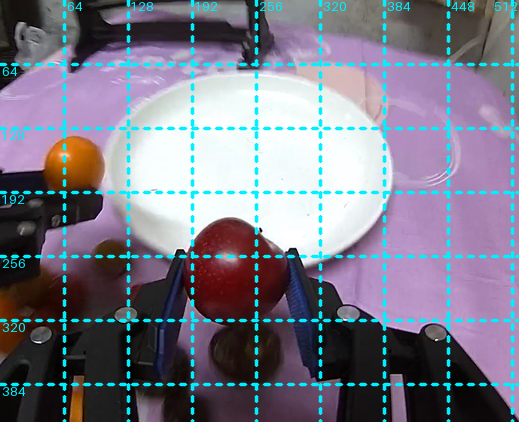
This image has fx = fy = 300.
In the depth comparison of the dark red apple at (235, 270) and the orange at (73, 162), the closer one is the dark red apple.
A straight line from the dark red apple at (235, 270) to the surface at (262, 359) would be 9.3 centimeters long.
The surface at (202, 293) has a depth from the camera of 9.8 centimeters.
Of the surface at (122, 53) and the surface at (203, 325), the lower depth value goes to the surface at (203, 325).
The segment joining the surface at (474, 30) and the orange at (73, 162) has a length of 114.7 centimeters.
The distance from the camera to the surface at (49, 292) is 16.9 centimeters.
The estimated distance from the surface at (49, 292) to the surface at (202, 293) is 15.0 centimeters.
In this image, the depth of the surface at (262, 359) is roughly 15.9 centimeters.
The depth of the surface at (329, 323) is 7.9 centimeters.
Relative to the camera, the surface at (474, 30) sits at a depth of 67.8 centimeters.
